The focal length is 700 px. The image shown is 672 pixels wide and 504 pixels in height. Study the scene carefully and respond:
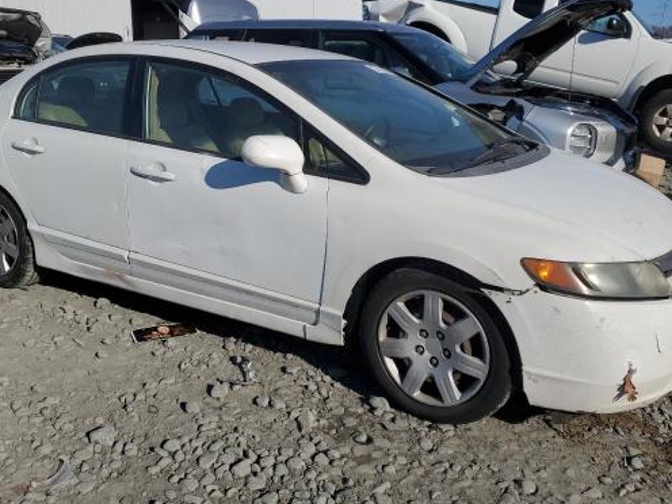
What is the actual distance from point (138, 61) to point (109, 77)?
0.24m

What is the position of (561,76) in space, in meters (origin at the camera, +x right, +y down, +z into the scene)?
(3.17, -2.47, 9.74)

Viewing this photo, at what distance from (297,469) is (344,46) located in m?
5.16

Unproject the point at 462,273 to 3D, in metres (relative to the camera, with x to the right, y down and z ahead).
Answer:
(0.51, 0.08, 2.81)

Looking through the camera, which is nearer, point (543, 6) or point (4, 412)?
point (4, 412)

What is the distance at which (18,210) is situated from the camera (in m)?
4.16

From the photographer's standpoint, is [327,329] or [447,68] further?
[447,68]

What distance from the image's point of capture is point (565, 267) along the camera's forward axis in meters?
2.65

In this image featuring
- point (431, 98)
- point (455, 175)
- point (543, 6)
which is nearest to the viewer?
point (455, 175)

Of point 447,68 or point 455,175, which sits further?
point 447,68

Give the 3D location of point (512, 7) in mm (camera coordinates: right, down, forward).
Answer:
(2599, -3594, 10156)

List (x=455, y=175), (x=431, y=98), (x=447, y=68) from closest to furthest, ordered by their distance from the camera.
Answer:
1. (x=455, y=175)
2. (x=431, y=98)
3. (x=447, y=68)

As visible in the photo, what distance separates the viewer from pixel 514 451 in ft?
9.39

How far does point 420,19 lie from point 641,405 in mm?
8915

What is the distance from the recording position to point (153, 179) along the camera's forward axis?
11.4 ft

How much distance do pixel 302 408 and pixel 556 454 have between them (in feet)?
3.57

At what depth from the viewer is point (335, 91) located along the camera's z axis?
11.5 ft

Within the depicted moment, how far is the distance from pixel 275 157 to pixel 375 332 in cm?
86

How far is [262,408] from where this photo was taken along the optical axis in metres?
3.17

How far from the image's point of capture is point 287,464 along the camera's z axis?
110 inches

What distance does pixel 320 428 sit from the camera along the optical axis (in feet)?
9.94

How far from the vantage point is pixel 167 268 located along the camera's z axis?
141 inches

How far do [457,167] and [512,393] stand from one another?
1024 mm
